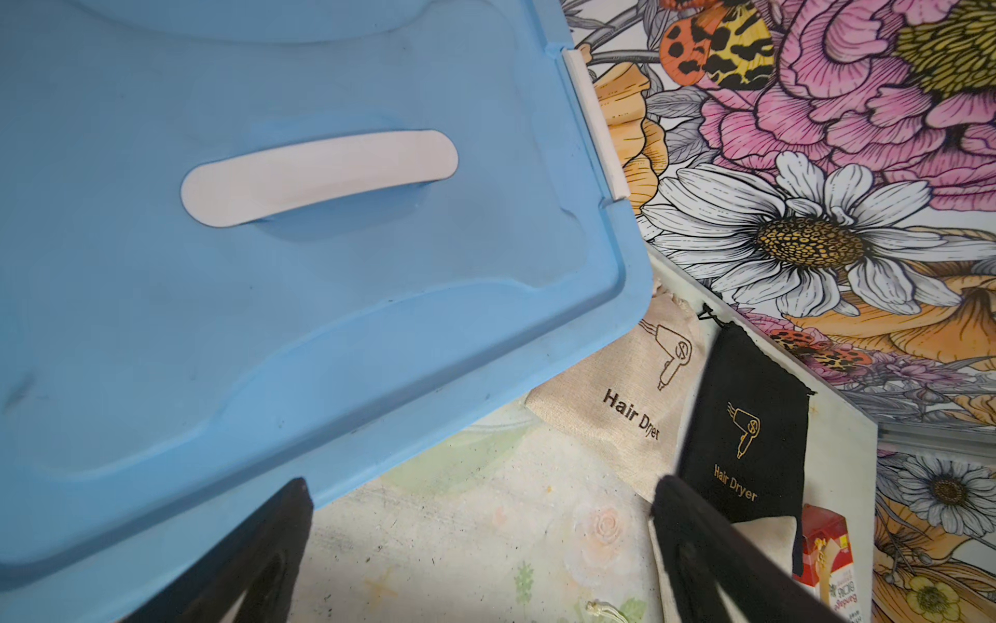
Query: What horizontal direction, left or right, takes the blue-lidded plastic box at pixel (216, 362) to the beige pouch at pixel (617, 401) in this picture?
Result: Right.
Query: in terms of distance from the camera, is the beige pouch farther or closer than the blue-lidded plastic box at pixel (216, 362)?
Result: Farther.
